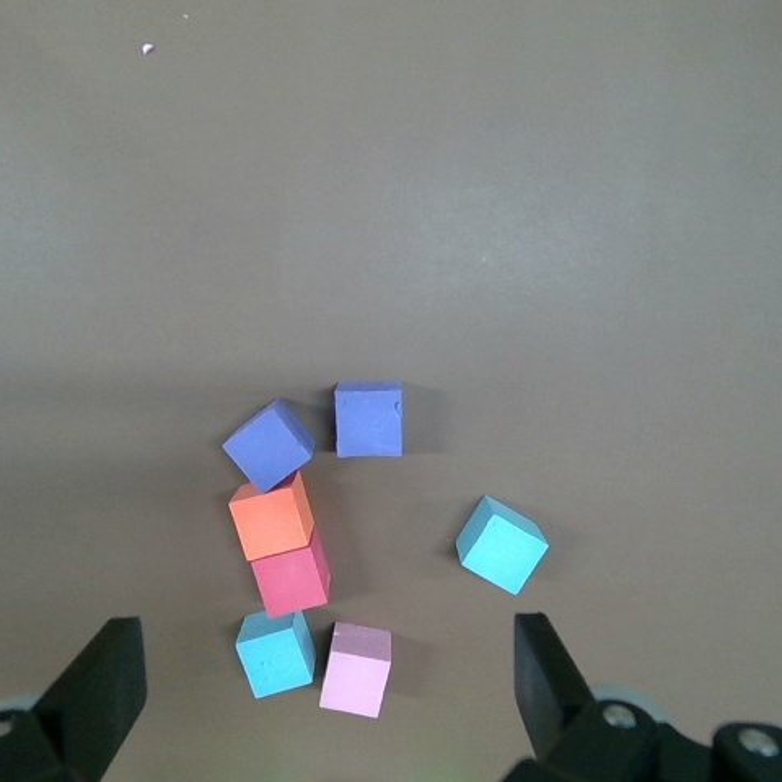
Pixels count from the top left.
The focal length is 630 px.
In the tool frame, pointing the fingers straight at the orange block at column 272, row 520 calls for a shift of 77 millimeters left and 106 millimeters down.
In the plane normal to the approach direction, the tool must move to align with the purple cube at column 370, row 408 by 13 millimeters right and 0 millimeters up.
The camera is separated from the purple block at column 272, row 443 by 566 millimeters.
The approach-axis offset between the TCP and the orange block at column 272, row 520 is 410 millimeters.
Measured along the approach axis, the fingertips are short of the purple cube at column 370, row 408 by 402 millimeters.
